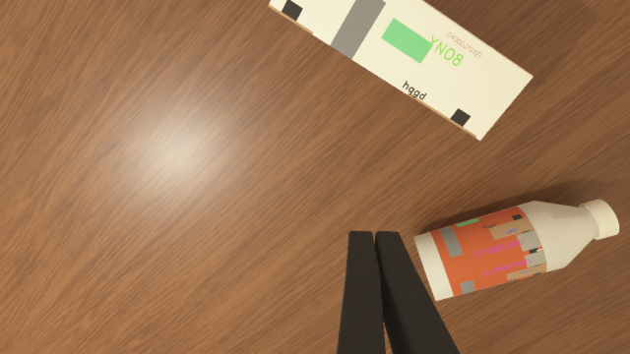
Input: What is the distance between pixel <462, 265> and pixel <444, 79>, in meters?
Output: 0.149
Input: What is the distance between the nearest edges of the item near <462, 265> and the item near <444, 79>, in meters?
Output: 0.083
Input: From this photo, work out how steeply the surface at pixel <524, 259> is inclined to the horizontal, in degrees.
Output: 10
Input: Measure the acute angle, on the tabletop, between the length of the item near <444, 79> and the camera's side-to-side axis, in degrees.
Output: 31
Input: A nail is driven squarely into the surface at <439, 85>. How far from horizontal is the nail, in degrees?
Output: 90
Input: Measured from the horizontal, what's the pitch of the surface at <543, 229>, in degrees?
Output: 46
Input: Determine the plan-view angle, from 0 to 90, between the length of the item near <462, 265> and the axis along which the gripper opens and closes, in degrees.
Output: 23
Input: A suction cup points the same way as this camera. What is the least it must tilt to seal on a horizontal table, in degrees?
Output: 24
